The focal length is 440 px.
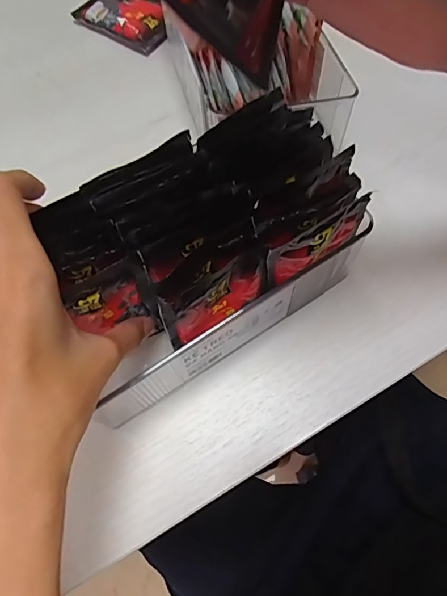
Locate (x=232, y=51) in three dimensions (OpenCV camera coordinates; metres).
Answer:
(0.003, -0.074, 0.132)

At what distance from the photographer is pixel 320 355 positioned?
0.306 m

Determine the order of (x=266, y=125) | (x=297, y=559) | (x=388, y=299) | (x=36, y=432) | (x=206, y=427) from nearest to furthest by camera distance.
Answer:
(x=36, y=432)
(x=266, y=125)
(x=206, y=427)
(x=388, y=299)
(x=297, y=559)

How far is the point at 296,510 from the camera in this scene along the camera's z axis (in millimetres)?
478

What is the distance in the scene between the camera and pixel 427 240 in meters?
0.335

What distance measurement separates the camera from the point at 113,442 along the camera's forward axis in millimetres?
284

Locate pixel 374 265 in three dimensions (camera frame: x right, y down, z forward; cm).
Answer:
(11.4, -2.4, 33.0)

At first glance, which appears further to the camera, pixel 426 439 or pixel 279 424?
pixel 426 439

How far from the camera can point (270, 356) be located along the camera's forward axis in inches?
12.11

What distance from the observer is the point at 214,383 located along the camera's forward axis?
0.987ft

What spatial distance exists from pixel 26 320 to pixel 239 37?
13.4 centimetres

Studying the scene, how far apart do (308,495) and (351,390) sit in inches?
9.75

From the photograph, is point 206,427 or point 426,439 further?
point 426,439

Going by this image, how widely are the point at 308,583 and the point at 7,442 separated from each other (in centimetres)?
39.7

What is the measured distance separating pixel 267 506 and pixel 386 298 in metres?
0.288

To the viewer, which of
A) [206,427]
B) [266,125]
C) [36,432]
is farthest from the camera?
[206,427]

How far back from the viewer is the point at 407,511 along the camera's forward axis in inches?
17.78

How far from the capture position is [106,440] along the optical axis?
283 mm

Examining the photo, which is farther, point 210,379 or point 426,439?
point 426,439

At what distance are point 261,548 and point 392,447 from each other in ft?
0.591

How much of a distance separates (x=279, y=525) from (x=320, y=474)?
0.232 feet

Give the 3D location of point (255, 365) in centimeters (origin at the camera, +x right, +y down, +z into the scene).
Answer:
(2.2, 4.7, 30.5)

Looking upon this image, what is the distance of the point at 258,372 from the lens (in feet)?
0.993
